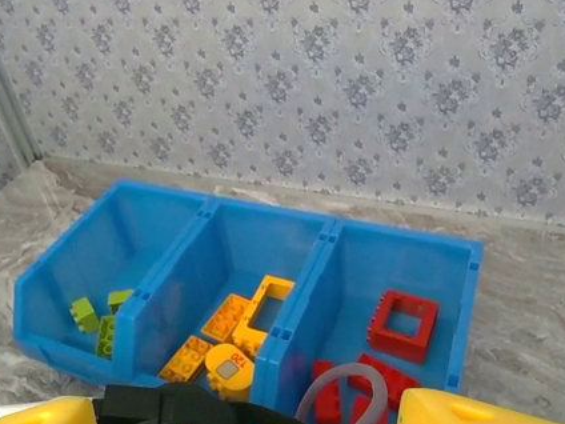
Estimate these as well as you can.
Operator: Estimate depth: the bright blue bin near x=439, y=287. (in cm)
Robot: The depth is 57.5 centimeters.
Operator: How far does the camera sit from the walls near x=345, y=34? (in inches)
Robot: The depth is 26.5 inches.
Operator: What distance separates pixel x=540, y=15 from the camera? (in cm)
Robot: Roughly 59.2 centimeters.
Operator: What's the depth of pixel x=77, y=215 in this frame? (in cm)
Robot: I'd say 82.3 centimeters.
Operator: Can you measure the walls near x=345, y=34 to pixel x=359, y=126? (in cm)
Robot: Somewhere around 13.1 centimeters.
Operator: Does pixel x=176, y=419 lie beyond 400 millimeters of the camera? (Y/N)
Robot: N
